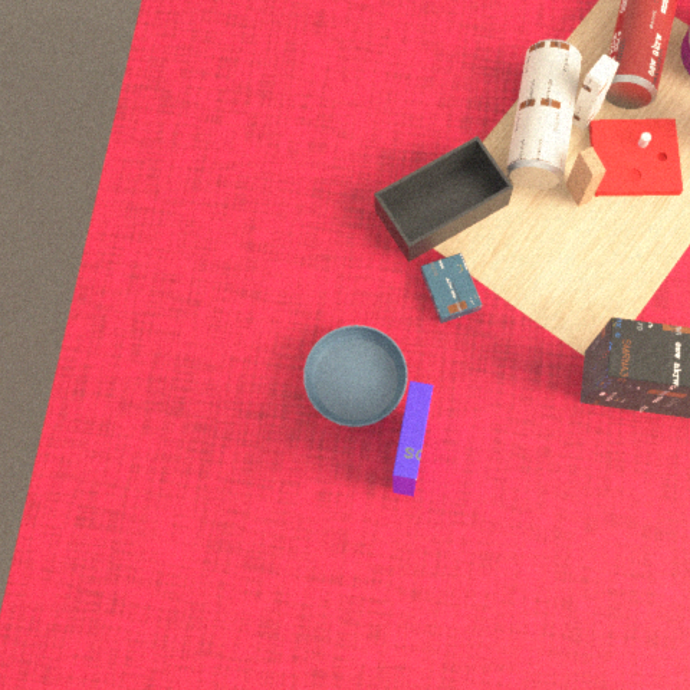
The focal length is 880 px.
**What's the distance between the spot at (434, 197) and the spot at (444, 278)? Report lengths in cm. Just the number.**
8.7

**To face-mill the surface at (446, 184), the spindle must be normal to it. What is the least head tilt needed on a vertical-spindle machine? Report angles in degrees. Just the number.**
1

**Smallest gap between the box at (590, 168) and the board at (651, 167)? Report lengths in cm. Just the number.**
0.6

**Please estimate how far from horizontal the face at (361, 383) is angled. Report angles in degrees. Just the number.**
0

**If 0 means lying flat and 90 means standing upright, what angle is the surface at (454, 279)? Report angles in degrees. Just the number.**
0

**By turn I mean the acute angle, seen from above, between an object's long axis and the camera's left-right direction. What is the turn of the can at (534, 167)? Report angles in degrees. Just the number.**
78

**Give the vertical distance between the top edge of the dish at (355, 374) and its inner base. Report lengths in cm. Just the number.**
1.7

